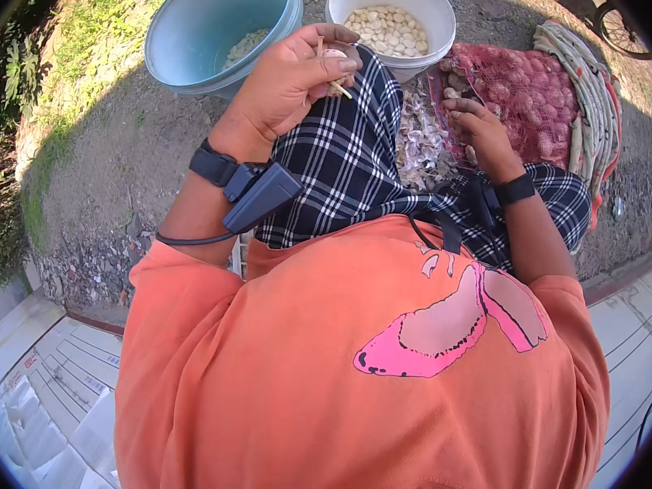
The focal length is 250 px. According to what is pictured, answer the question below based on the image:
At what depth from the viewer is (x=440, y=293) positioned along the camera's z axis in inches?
7.08

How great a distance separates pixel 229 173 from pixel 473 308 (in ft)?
0.75

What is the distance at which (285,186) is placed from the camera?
19.4 cm

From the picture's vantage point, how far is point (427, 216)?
318 millimetres

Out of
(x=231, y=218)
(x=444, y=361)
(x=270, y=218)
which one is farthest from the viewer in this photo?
(x=270, y=218)

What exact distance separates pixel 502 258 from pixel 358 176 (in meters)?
0.24

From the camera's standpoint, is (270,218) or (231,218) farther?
(270,218)

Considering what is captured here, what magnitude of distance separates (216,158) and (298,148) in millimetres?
101

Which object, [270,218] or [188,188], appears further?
[270,218]

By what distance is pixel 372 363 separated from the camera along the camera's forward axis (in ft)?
0.41

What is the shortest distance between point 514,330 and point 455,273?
7.0cm

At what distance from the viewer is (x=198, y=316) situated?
0.545ft

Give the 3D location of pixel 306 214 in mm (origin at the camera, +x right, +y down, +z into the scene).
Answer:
(-21, -32, 272)

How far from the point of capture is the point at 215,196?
0.20 m

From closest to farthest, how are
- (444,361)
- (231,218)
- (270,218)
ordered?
(444,361) < (231,218) < (270,218)

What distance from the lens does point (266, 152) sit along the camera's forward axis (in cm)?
21.6

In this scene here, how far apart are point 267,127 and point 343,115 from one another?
92 millimetres

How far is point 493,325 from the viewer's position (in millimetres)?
154

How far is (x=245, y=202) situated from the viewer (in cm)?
19.2

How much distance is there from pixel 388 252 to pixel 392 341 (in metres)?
0.07

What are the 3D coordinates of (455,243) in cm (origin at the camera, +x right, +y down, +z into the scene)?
(14.8, -0.1, 26.0)

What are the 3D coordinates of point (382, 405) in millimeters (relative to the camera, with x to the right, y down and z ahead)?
(31, 86, 112)
